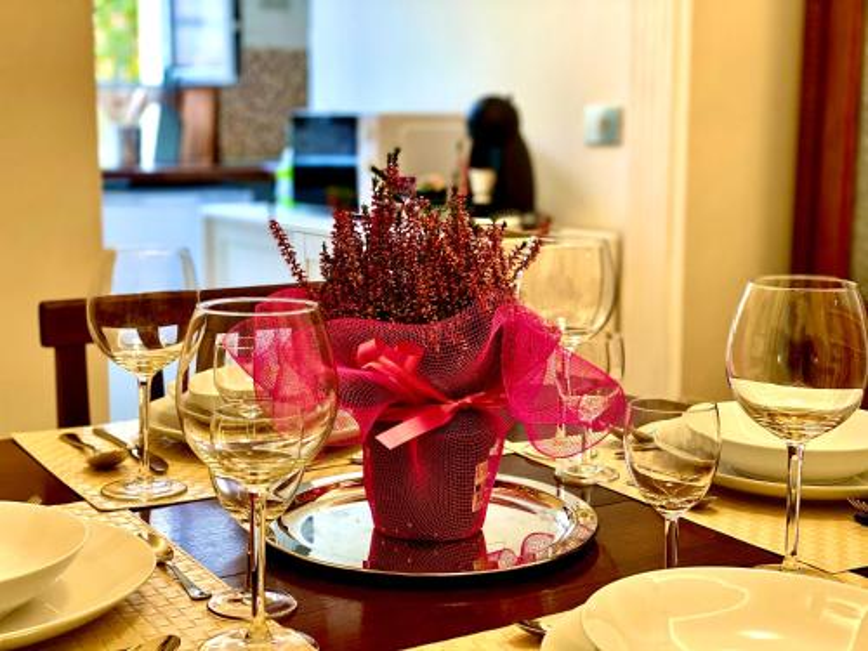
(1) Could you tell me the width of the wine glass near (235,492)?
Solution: approximately 6 cm
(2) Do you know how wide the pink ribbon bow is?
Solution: approximately 11 cm
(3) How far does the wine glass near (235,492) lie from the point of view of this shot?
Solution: approximately 136 cm
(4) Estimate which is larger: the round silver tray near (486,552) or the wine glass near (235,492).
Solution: the round silver tray
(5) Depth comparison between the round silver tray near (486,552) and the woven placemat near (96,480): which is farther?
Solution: the woven placemat
